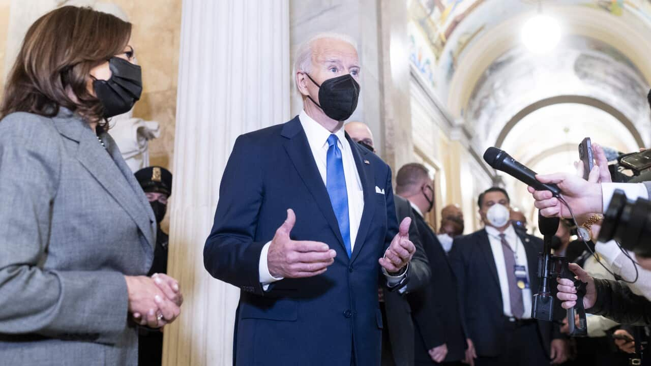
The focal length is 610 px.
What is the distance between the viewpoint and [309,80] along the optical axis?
9.09 ft

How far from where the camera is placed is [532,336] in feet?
16.7

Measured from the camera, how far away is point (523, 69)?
1806cm

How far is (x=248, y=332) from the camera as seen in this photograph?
7.36ft

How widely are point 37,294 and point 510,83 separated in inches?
721

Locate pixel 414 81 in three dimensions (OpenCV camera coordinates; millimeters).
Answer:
(1768, -2031, 12180)

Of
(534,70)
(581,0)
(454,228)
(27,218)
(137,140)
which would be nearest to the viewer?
(27,218)

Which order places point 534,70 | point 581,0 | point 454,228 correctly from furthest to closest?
1. point 534,70
2. point 581,0
3. point 454,228

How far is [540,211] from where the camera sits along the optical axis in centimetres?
225

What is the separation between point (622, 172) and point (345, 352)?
6.40ft

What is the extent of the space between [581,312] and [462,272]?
291cm

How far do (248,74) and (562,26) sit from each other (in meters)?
14.1

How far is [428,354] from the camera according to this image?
13.7 feet

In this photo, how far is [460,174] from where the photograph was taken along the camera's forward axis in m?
15.4

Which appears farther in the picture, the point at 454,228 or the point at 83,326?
the point at 454,228

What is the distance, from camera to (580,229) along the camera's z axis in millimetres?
2219

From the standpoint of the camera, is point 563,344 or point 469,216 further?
point 469,216

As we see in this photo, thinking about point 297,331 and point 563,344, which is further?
point 563,344

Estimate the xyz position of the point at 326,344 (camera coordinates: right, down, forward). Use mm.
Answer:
(3, 590, 2227)

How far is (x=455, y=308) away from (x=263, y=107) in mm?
2187

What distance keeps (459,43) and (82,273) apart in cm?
1443

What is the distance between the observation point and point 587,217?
217 centimetres

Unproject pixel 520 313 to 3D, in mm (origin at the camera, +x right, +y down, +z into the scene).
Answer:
(1644, 1099, 5152)
